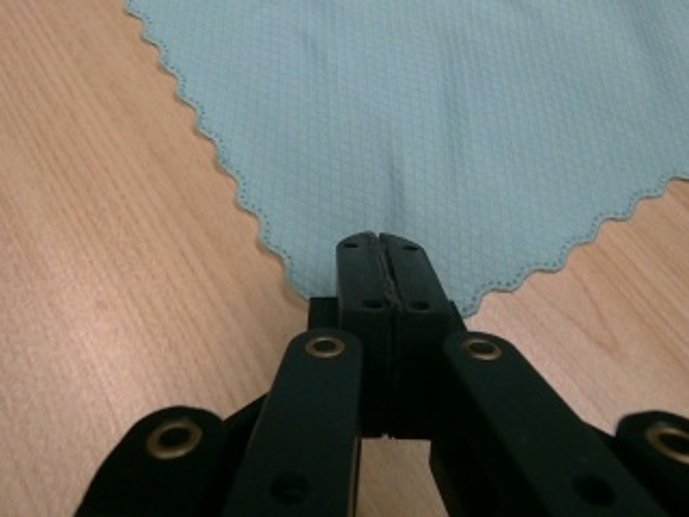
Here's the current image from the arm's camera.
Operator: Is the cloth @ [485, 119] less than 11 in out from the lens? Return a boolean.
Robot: true
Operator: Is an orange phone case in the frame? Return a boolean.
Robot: false
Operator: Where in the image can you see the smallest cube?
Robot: I don't see any smallest cube in this image.
